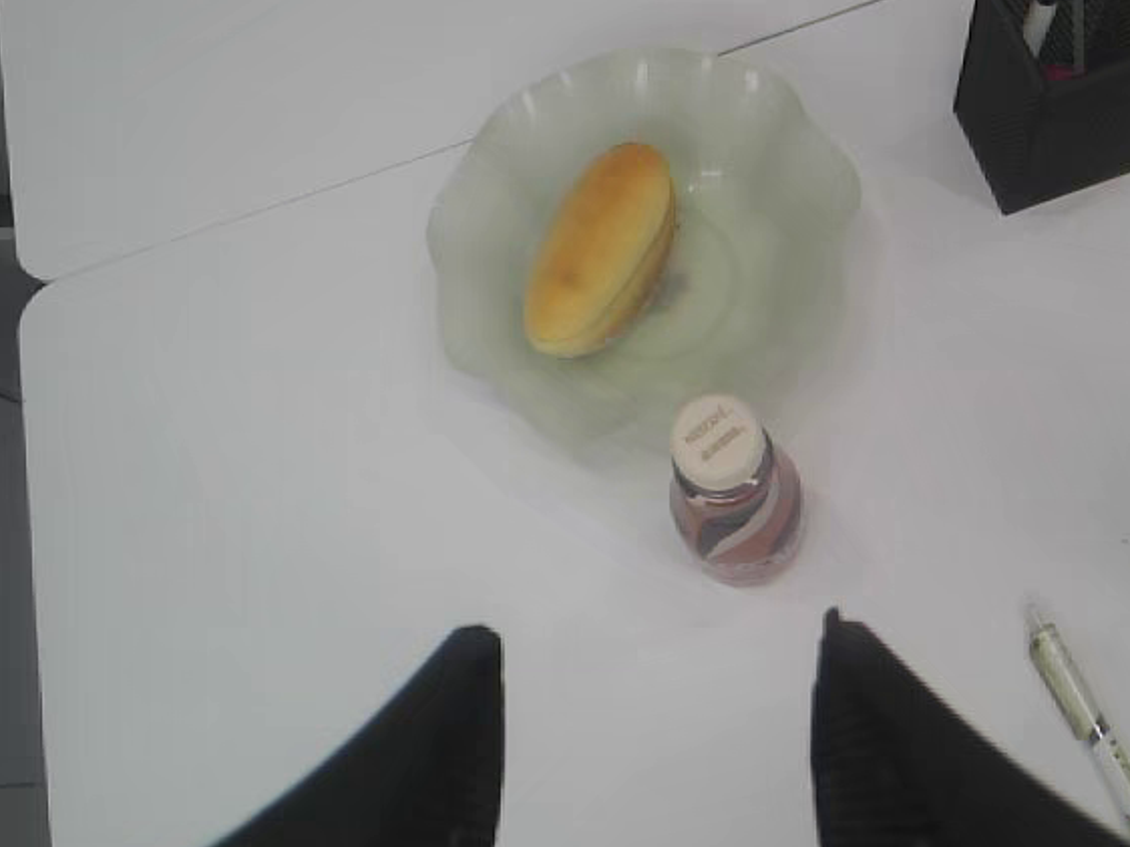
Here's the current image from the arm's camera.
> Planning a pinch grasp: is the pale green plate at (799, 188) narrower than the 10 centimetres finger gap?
No.
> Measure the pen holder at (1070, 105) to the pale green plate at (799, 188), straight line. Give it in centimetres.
12.8 centimetres.
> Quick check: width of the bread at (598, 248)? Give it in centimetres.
6.1 centimetres.
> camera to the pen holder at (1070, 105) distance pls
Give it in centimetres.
43.6 centimetres.
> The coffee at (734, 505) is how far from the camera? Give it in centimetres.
36.5 centimetres.
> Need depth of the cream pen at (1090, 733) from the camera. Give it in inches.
17.1 inches.
